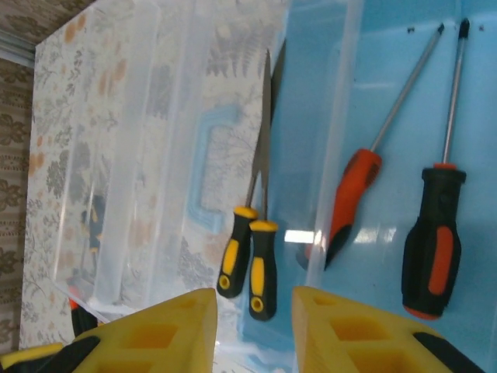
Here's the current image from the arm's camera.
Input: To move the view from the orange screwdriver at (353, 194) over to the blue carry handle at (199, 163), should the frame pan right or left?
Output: Left
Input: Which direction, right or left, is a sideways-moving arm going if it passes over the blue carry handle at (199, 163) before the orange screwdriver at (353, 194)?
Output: Right
